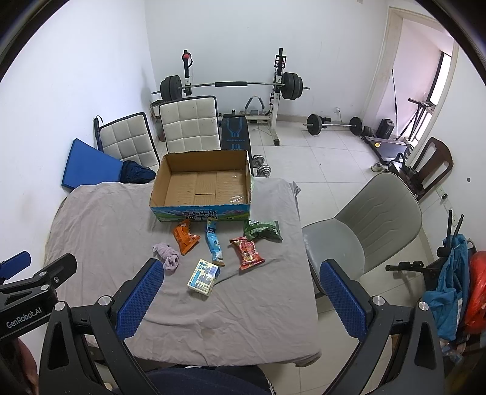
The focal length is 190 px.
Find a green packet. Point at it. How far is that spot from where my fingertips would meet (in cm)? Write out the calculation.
Where the fingertips would meet: at (243, 256), depth ≈ 12.9 cm
Green packet: at (261, 229), depth ≈ 58.6 cm
Forward = object depth - fingertip depth = 58.6 - 12.9 = 45.7 cm
Right of the fingertips ≈ 6.0 cm
Down from the fingertips ≈ 4.2 cm
Distance = sqrt(forward^2 + right^2 + down^2) = sqrt(45.7^2 + 6.0^2 + 4.2^2) = 46.3 cm
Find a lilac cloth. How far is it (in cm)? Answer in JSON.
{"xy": [168, 255], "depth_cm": 54.1}
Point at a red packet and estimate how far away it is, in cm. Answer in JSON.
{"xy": [247, 253], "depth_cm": 56.5}
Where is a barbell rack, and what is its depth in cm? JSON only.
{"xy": [231, 84], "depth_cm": 157.7}
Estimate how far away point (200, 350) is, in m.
0.394
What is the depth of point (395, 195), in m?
0.642
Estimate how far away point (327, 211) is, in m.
1.500
